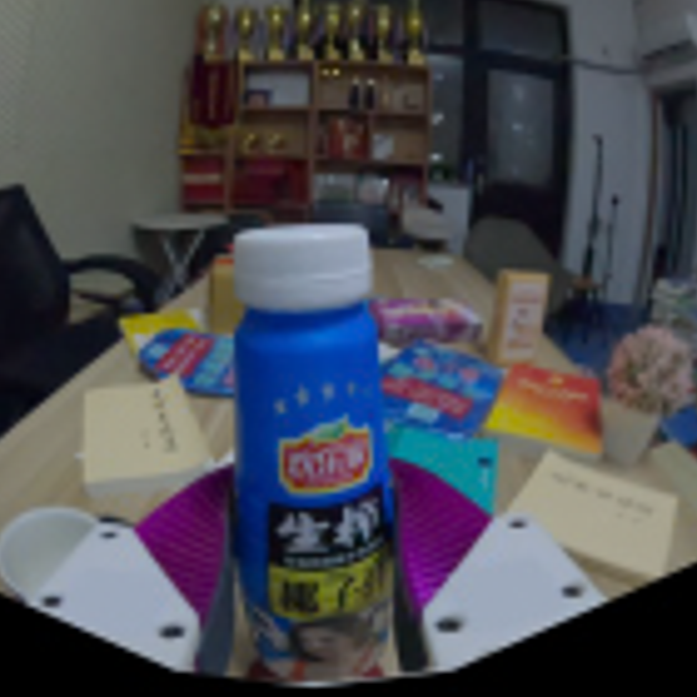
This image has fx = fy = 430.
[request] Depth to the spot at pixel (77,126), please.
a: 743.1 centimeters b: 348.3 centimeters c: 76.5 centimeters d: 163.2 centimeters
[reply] d: 163.2 centimeters
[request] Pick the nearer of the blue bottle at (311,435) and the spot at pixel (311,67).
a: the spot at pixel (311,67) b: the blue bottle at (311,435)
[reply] b: the blue bottle at (311,435)
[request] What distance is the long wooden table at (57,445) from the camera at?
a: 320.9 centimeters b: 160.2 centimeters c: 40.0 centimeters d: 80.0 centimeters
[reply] c: 40.0 centimeters
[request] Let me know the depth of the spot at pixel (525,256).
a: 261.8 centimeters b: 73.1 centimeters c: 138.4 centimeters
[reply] a: 261.8 centimeters
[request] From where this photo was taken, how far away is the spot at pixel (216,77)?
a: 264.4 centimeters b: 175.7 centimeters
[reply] a: 264.4 centimeters
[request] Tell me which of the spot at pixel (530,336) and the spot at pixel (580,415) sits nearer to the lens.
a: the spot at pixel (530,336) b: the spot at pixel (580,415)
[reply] b: the spot at pixel (580,415)
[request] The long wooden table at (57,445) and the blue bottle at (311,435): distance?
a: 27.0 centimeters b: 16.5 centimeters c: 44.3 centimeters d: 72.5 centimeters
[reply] c: 44.3 centimeters
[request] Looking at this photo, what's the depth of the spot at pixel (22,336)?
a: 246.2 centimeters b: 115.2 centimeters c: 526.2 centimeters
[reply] b: 115.2 centimeters
